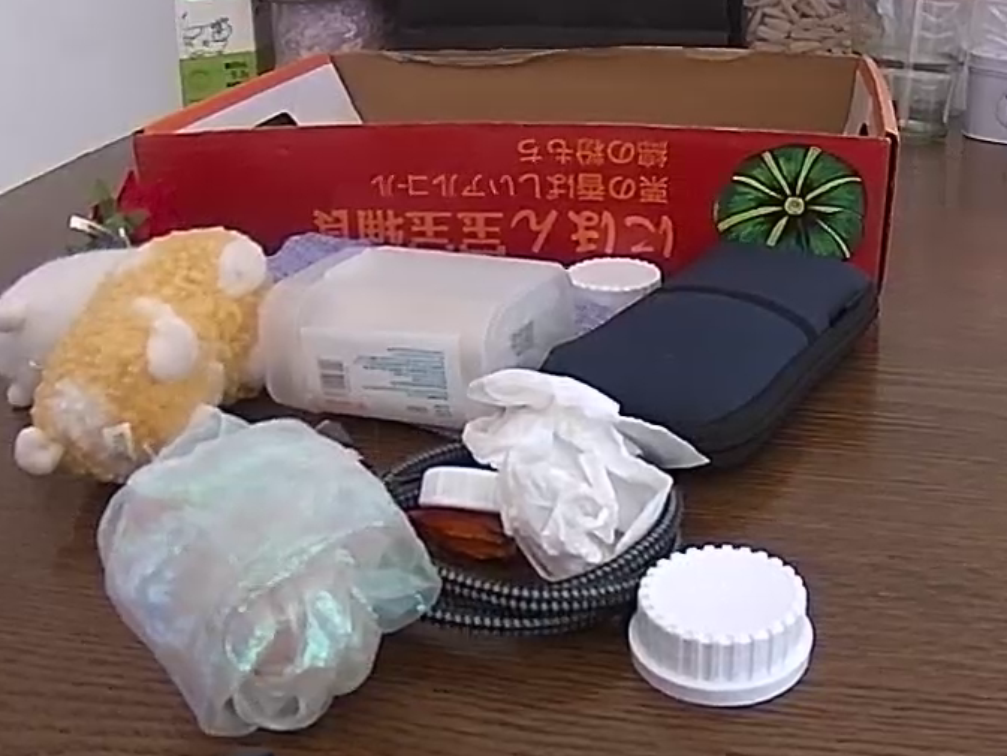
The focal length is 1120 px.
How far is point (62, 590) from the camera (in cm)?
27.5
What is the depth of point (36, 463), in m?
0.29
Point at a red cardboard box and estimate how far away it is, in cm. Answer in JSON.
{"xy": [612, 150], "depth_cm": 42.3}
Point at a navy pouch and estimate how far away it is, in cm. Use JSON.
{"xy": [720, 354], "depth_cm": 33.9}
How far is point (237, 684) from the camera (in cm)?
21.3
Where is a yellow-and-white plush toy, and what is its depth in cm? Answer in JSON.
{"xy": [163, 340], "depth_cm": 29.9}
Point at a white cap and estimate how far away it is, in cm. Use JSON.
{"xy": [720, 617], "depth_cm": 24.4}
